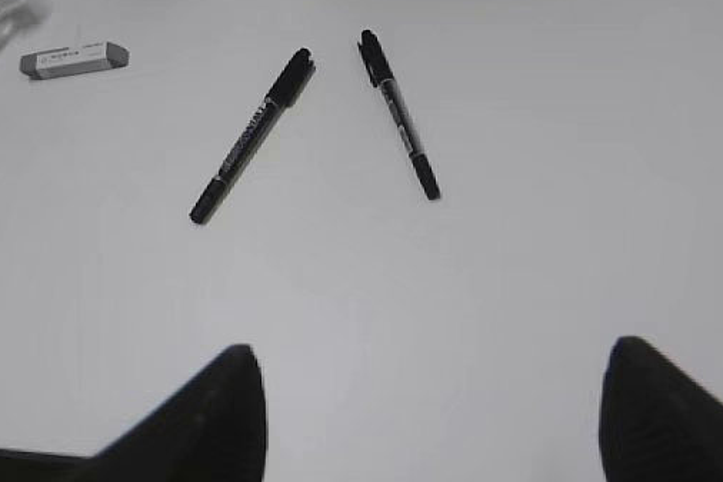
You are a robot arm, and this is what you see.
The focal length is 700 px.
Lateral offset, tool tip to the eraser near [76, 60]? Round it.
left 22 cm
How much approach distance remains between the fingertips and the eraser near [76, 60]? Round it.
approx. 36 cm
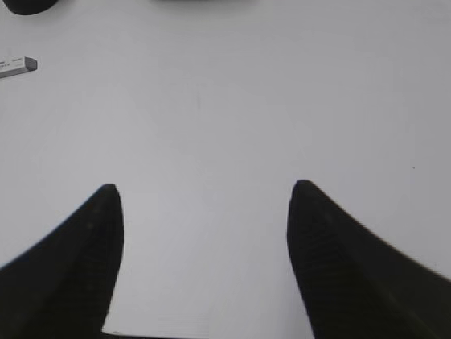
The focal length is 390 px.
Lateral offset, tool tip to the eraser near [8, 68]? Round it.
left 22 cm
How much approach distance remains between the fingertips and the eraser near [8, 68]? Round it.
approx. 35 cm
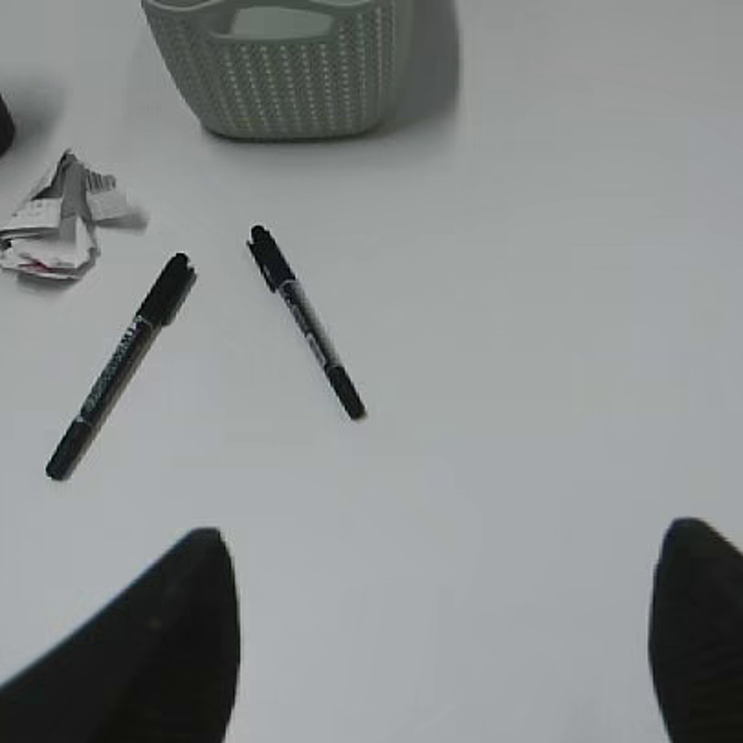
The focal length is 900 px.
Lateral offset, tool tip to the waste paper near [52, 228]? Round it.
left 20 cm
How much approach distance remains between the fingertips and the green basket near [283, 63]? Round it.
approx. 42 cm
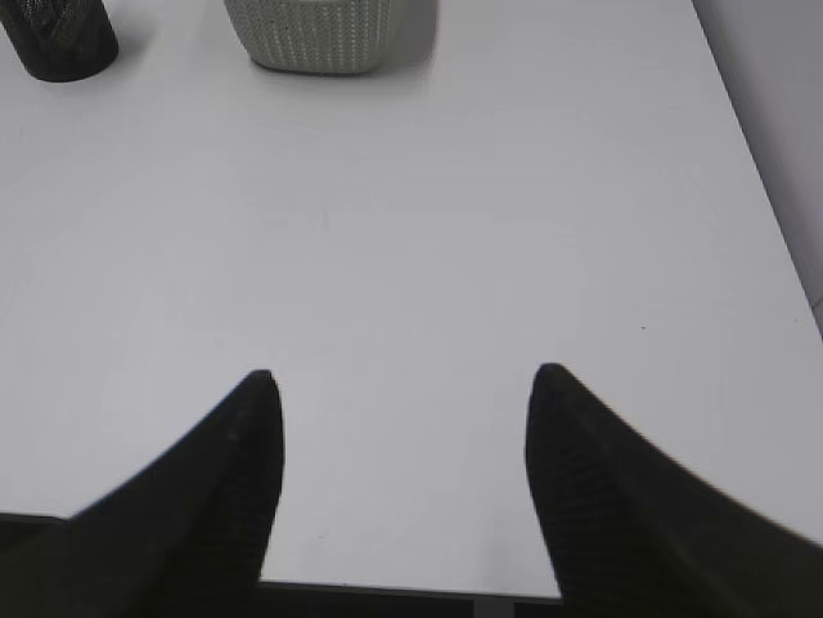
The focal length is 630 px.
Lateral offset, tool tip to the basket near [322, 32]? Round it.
left 6 cm
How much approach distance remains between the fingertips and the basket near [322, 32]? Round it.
approx. 43 cm
